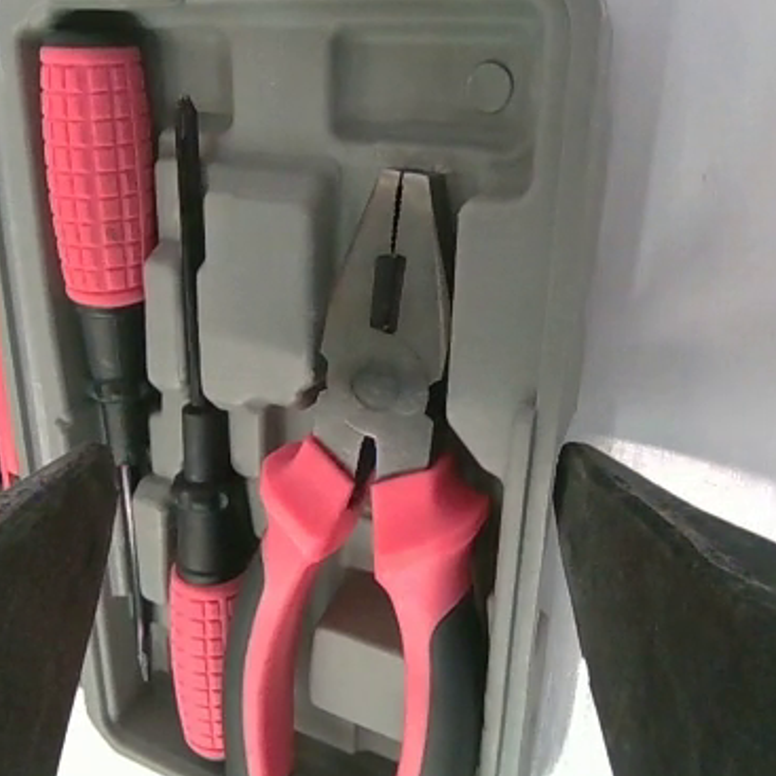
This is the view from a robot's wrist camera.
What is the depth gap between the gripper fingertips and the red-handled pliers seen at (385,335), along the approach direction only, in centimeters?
1.7 centimeters forward.
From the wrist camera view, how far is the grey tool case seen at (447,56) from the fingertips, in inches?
Close to 2.9 inches.
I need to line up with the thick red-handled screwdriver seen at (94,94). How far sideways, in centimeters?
Approximately 4.7 centimeters to the left.
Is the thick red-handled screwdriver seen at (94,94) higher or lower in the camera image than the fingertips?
The thick red-handled screwdriver seen at (94,94) is higher in the camera image.
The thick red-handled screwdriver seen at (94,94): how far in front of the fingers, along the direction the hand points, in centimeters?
Around 6.3 centimeters to go.
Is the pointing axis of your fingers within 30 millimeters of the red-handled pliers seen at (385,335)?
yep
